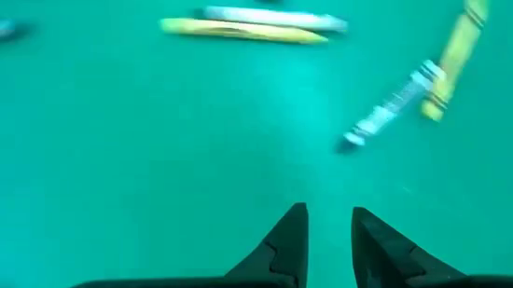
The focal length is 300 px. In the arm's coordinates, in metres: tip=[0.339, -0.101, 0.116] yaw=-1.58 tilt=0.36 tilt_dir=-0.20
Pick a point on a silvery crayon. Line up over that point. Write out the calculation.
Silvery crayon: pixel (392, 111)
Where the gripper would land: (309, 199)
Error right in the image ≈ 0.051 m
Error up in the image ≈ 0.054 m
Image right, in the arm's axes = (cos(yaw), sin(yaw)) = (cos(-1.58), sin(-1.58)) = (-0.009, -1.000)
Image up, in the arm's axes = (-sin(yaw), cos(yaw)) = (1.000, -0.009)
Move = error right × image right + error up × image up = 0.051 × (-0.009, -1.000) + 0.054 × (1.000, -0.009) = (0.054, -0.051) m
Target = tip + move = (0.339, -0.101) + (0.054, -0.051) = (0.393, -0.152) m
Length of the move = √(0.054² + (-0.051)²) = 0.074 m
Lined up already (within 0.02 m)? 0.074 ≥ 0.02, so no
